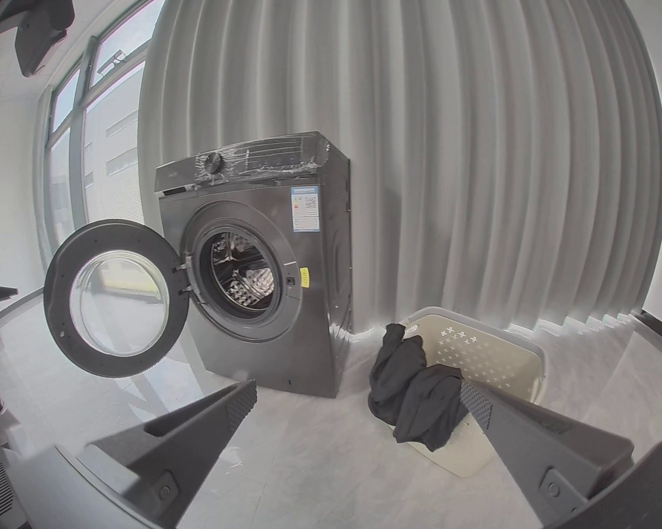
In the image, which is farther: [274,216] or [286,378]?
[286,378]

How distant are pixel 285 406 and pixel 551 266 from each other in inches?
54.01

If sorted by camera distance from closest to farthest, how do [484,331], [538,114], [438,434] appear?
[438,434] → [484,331] → [538,114]

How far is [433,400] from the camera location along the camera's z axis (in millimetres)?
369

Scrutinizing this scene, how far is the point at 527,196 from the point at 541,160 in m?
0.189

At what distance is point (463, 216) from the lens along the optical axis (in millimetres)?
840

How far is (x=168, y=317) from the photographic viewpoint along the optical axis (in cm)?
62.4

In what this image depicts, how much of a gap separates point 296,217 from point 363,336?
76.6cm

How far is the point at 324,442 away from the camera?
0.560 metres

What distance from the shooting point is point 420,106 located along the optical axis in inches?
29.70

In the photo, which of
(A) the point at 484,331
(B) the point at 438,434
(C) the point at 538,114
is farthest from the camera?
(C) the point at 538,114

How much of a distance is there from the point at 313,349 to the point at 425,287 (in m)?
0.647

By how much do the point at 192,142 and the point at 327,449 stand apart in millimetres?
1400

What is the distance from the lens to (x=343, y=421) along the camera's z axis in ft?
2.070

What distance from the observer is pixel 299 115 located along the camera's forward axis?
34.64 inches

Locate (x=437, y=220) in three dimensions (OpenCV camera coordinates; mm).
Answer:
(468, -198, 898)

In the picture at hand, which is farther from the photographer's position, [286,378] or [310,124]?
[310,124]

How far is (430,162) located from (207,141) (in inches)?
41.79

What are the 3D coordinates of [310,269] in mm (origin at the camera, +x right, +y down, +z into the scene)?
(-54, 13, 575)

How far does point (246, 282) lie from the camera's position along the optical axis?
101.3 cm

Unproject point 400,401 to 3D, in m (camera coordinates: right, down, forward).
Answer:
(0.151, 0.313, 0.432)

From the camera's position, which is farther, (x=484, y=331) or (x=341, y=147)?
(x=341, y=147)

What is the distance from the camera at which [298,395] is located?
75.3 cm
